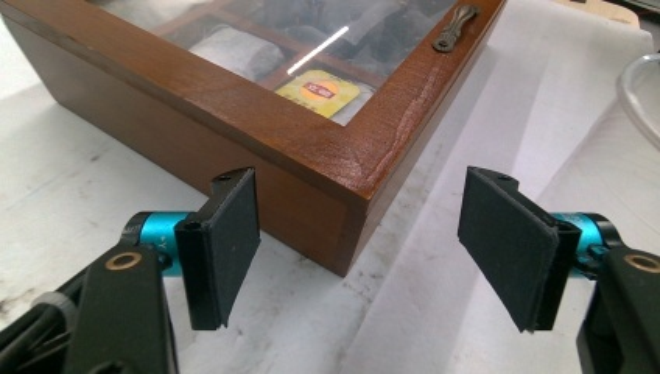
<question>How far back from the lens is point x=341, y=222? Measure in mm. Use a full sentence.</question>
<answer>In camera coordinates, point x=341, y=222 has a depth of 117 mm.</answer>
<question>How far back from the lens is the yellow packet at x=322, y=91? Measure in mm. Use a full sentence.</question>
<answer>In camera coordinates, the yellow packet at x=322, y=91 has a depth of 144 mm.</answer>
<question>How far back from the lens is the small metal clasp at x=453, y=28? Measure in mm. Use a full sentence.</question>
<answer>In camera coordinates, the small metal clasp at x=453, y=28 has a depth of 171 mm.</answer>
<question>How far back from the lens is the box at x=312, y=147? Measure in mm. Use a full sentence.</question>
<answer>In camera coordinates, the box at x=312, y=147 has a depth of 113 mm.</answer>
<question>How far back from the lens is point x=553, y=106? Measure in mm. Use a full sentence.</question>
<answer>In camera coordinates, point x=553, y=106 has a depth of 247 mm.</answer>
